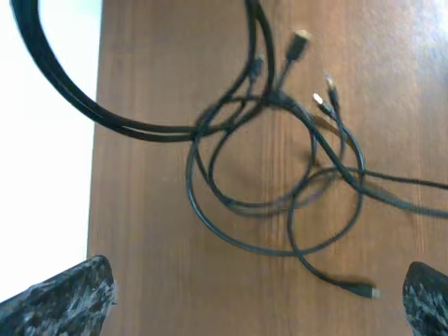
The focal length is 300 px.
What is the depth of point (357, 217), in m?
0.39
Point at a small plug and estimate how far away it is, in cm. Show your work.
Position in the image: (301, 36)
Endpoints: (289, 61), (305, 30)
Span in pixels = √((305 - 289)² + (61 - 30)²) = 35 px
Real span ≈ 5.1 cm
Depth = focal length · real span / span in pixels = 300 · 5.1 / 35 = 43.7 cm
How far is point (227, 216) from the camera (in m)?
0.47
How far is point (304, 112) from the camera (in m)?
0.44
